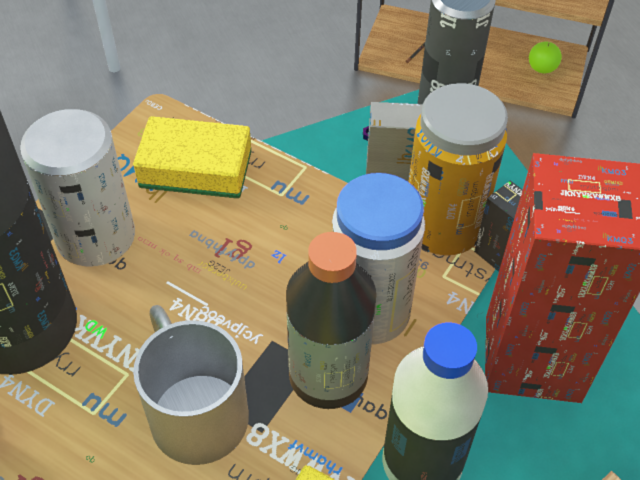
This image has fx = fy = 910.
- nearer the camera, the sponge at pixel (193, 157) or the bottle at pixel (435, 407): bottle
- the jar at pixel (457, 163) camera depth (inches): 26.0
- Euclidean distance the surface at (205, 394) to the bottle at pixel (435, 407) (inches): 8.1
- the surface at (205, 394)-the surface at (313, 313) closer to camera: surface at (313, 313)
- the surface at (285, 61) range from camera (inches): 87.0
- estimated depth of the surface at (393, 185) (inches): 24.5
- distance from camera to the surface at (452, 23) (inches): 29.5
